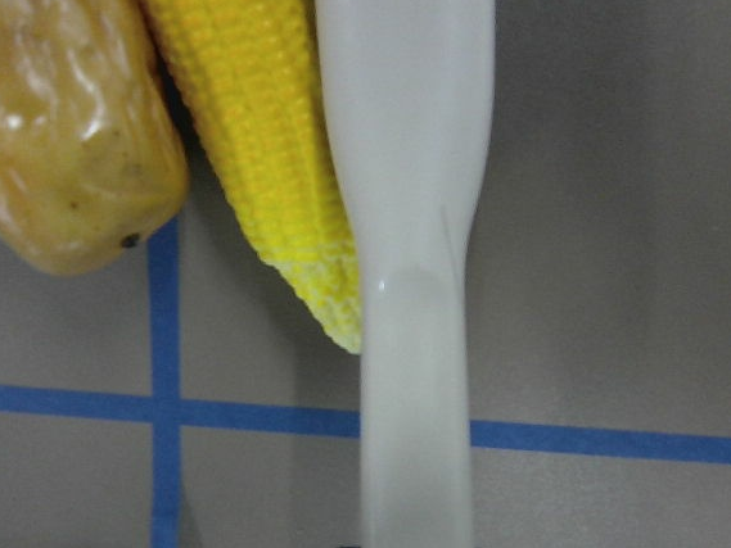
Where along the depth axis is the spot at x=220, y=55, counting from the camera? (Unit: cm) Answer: About 13.9 cm
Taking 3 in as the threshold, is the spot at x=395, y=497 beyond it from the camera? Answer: Yes
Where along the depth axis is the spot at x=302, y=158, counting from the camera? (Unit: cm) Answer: About 14.3 cm
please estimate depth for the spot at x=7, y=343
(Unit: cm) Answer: About 20.5 cm
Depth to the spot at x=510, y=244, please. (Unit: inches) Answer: About 7.5 in
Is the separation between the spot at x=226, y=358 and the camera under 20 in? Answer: Yes
